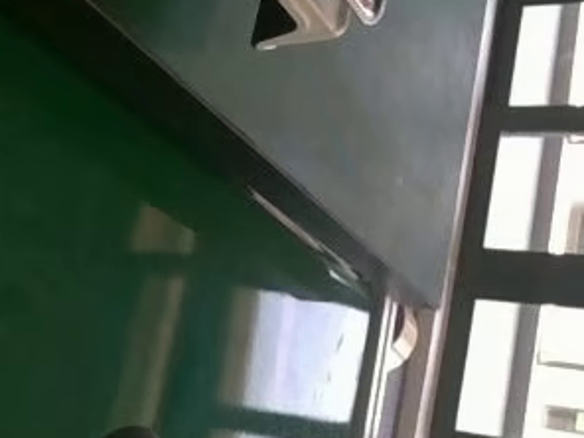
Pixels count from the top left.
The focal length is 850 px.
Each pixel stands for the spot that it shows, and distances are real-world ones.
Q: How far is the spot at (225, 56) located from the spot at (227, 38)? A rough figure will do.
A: 9 mm
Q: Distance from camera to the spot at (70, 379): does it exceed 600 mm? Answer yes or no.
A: no
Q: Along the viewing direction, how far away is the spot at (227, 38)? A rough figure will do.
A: 407 mm
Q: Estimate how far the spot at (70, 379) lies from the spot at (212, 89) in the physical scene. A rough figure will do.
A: 151 mm
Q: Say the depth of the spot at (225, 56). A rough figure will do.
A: 406 mm
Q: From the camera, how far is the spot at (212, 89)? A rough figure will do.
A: 399 mm
